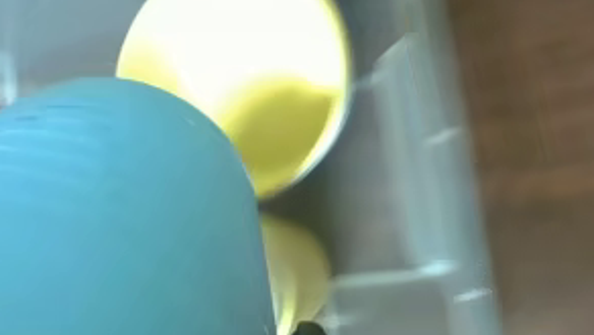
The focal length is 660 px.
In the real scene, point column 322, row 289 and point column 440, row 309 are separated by 62 mm, point to point.
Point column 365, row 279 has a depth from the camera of 354 mm.
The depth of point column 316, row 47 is 313 mm.
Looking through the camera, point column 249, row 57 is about 345 mm away.
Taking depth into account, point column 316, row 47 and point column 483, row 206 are 116 mm apart.
